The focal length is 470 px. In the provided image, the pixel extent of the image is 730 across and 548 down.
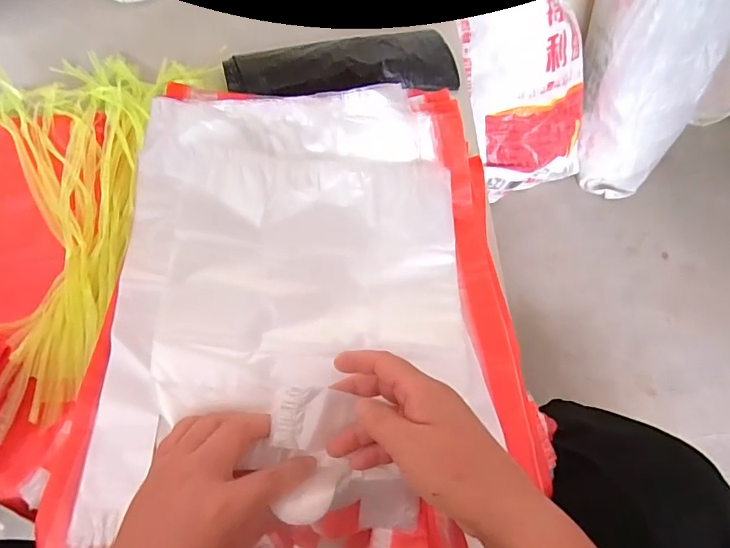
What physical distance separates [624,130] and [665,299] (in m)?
0.41

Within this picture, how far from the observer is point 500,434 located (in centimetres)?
38.6

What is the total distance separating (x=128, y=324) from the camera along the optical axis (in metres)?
0.38

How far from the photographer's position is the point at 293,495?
32.4 cm

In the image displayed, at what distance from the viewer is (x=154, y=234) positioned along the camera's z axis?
41.6 cm

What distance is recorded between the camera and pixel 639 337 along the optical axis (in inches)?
42.01

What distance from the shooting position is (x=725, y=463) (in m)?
0.93

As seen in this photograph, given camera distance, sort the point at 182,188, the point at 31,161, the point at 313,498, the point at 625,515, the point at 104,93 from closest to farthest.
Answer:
the point at 313,498 < the point at 625,515 < the point at 182,188 < the point at 31,161 < the point at 104,93

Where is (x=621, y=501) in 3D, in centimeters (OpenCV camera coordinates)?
(19.9, 17.7, 37.6)

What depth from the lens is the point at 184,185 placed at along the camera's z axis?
433 mm

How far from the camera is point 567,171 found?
1.21 m

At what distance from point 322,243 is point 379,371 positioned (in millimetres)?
161

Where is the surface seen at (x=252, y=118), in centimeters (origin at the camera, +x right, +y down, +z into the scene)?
(-11.2, -15.3, 45.4)

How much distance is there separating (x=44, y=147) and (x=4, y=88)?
112mm

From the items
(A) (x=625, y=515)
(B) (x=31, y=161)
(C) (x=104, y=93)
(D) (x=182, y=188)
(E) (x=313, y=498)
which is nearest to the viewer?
(E) (x=313, y=498)

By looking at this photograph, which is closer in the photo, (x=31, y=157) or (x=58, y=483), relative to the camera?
(x=58, y=483)

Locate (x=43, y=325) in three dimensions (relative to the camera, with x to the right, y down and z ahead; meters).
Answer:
(-0.312, 0.049, 0.434)

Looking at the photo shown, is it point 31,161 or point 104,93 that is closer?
point 31,161

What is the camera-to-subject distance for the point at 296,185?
455 mm

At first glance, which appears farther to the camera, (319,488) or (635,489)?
(635,489)

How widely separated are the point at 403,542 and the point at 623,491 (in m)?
0.18

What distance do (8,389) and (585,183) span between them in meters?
1.30

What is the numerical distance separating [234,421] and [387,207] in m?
0.25
